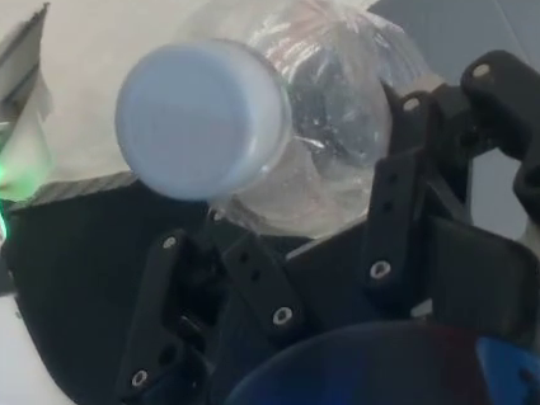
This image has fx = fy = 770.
Between the surface at (20, 320) and the surface at (65, 198), the one closer to the camera is the surface at (20, 320).
The distance from the camera to the surface at (29, 185) is 743 millimeters.
The surface at (84, 1) has a depth from the camera of 566 millimeters.
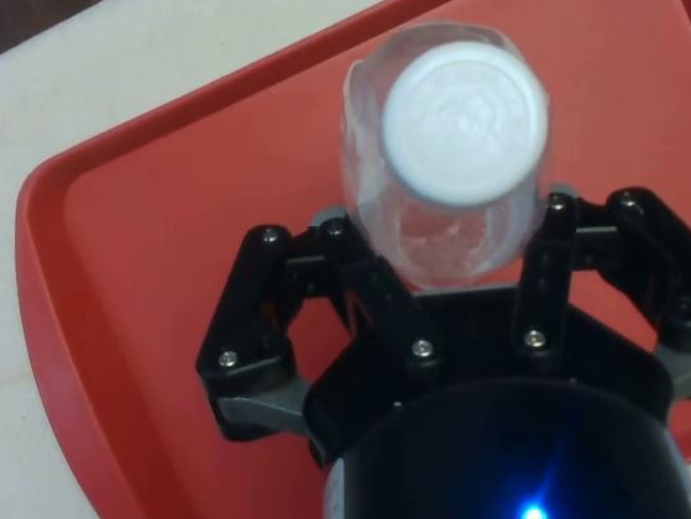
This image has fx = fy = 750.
The distance from the camera to the surface at (209, 113) is 379 millimeters.
The surface at (12, 378) has a depth from the camera of 389 millimeters.
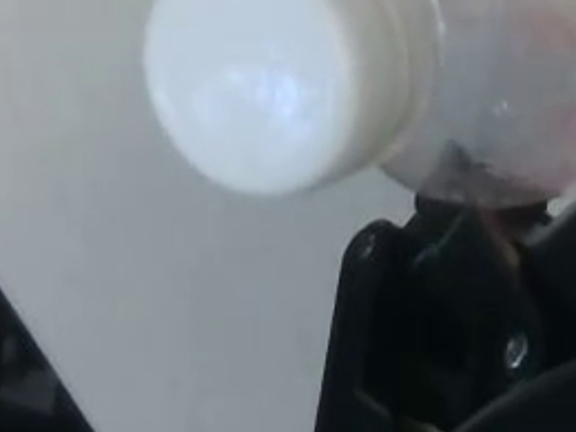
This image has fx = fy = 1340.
The distance from the camera to the surface at (87, 293) is 699 millimeters.
The surface at (346, 196) has a depth from the camera of 620 millimeters.
